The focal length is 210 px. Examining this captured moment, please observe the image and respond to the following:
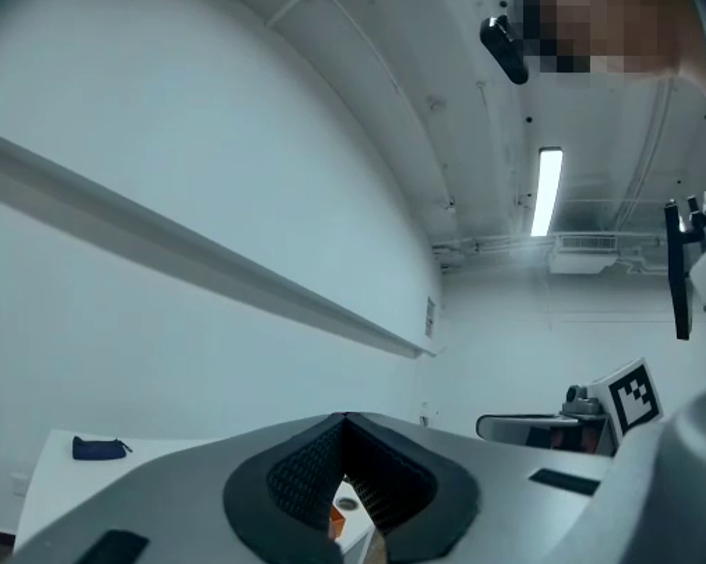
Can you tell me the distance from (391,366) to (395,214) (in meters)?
1.645

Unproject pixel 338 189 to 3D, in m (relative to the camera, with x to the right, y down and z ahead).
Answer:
(-0.094, -0.628, 1.383)

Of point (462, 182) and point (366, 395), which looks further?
point (462, 182)

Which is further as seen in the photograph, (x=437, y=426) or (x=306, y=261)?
(x=437, y=426)

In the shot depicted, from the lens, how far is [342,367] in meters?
1.525

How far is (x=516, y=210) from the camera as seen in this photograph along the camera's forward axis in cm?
231.2

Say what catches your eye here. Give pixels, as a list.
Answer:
- orange box [334, 522]
- pouch [101, 447]

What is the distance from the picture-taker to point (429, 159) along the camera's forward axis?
76.82 inches

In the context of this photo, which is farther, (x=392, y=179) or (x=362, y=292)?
(x=392, y=179)

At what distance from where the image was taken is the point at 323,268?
1.198 meters

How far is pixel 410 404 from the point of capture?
8.614 feet

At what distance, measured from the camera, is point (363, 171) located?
5.569 ft

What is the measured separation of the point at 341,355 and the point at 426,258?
2.061 metres

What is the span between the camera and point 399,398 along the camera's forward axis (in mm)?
2350

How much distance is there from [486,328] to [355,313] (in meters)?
2.776

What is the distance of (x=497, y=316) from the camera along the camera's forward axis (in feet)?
10.079

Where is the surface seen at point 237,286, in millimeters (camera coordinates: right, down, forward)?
(-548, 13, 927)

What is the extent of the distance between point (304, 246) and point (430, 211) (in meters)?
2.087
